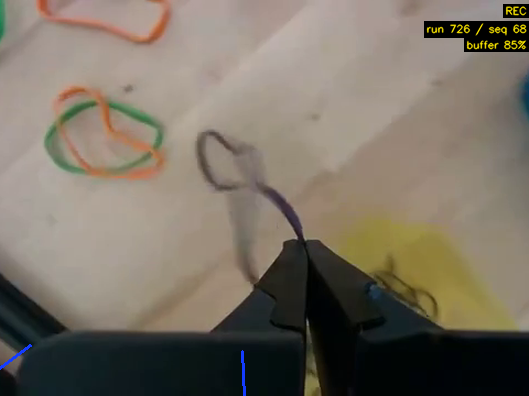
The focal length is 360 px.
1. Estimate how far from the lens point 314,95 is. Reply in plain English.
I'd estimate 9.2 inches.
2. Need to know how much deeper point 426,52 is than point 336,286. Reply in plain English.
About 6.3 inches.
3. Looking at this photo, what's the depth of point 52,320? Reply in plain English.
Somewhere near 9.6 inches.
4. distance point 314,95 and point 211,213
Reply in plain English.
Just about 4.1 inches.
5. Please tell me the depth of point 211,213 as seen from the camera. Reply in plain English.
Depth: 9.5 inches.
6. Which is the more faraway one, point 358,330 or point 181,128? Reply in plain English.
Point 181,128, I'd say.
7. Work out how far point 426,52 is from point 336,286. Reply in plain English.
Looks like 8.5 inches.
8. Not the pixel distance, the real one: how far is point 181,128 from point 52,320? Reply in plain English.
They're about 6.2 inches apart.
